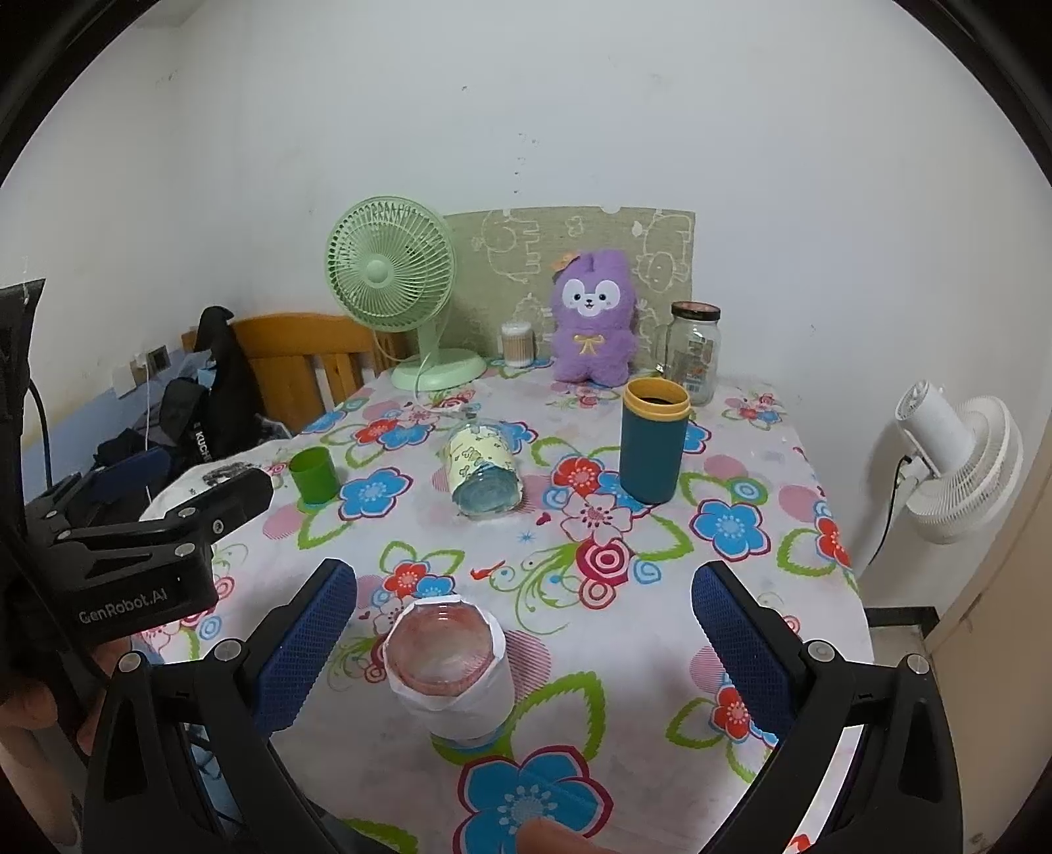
Query: Estimate the real-world distance between the teal cup located at (x=655, y=407) and the purple plush located at (x=593, y=297). Measure in cm.
Result: 32.9 cm
Query: Work out how long the teal cup located at (x=655, y=407) is. Measure in cm.
Result: 12.1 cm
Query: Camera distance of the purple plush, in cm?
Result: 58.8 cm
Query: Which is further into the scene, the green fan or the teal cup located at (x=655, y=407)?
Result: The green fan
Query: Determine whether the purple plush is wider than 20 cm. Return a boolean.
Result: False
